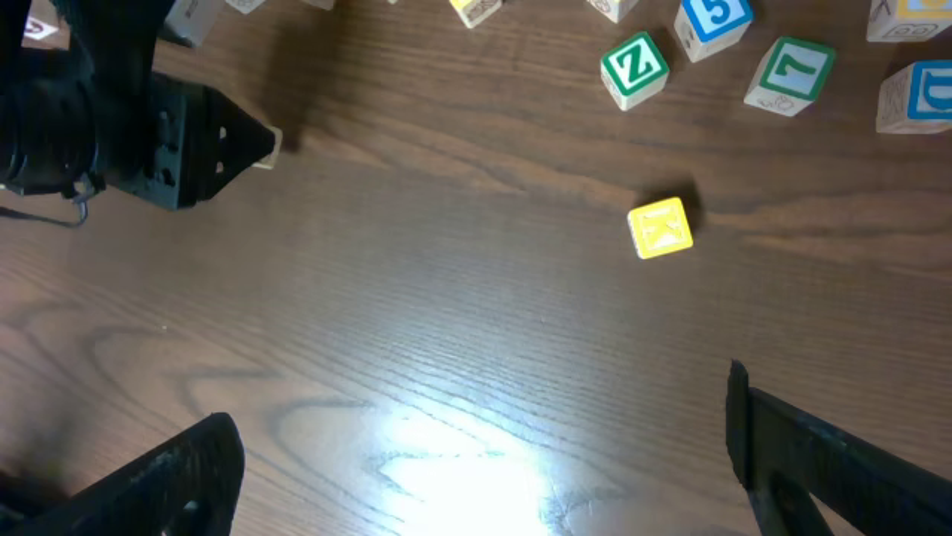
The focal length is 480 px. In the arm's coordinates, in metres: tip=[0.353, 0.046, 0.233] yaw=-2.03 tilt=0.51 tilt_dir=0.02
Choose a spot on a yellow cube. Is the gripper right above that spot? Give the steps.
Yellow cube: pixel (659, 228)
Going straight down, the gripper lands at: (563, 323)
Offset right in the image ≈ 0.059 m
Offset up in the image ≈ 0.061 m
Image right, in the arm's axes = (cos(yaw), sin(yaw)) = (cos(-2.03), sin(-2.03)) = (-0.443, -0.896)
Image up, in the arm's axes = (-sin(yaw), cos(yaw)) = (0.896, -0.443)
Move = offset right · image right + offset up · image up = 0.059 · (-0.443, -0.896) + 0.061 · (0.896, -0.443) = (0.029, -0.080) m
Target = tip + move = (0.353, 0.046) + (0.029, -0.080) = (0.382, -0.034) m
Distance to move = √(0.029² + (-0.080)²) = 0.085 m
Lined up (within 0.02 m)? 0.085 ≥ 0.02, so no
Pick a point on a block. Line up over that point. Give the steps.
Block: pixel (795, 66)
Going straight down, the gripper lands at: (563, 323)
Offset right in the image ≈ 0.129 m
Offset up in the image ≈ 0.148 m
Image right, in the arm's axes = (cos(yaw), sin(yaw)) = (cos(-2.03), sin(-2.03)) = (-0.443, -0.896)
Image up, in the arm's axes = (-sin(yaw), cos(yaw)) = (0.896, -0.443)
Move = offset right · image right + offset up · image up = 0.129 · (-0.443, -0.896) + 0.148 · (0.896, -0.443) = (0.075, -0.181) m
Target = tip + move = (0.353, 0.046) + (0.075, -0.181) = (0.428, -0.135) m
Distance to move = √(0.075² + (-0.181)²) = 0.196 m
Lined up before moving (within 0.02 m)? 0.196 ≥ 0.02, so no
